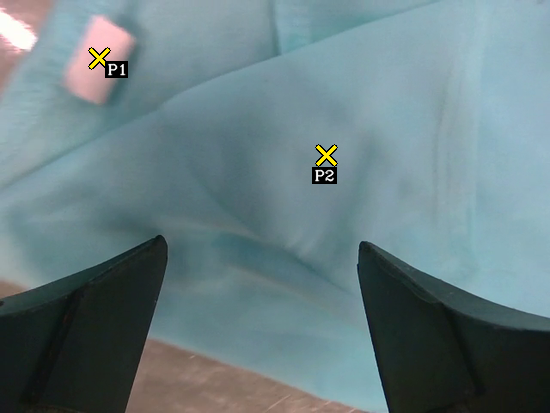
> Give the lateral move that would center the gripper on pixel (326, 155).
3.1 centimetres right.
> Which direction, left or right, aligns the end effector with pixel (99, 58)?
Left.
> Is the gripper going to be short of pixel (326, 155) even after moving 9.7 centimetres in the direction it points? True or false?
False.
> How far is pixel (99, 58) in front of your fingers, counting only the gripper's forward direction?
3.6 centimetres.
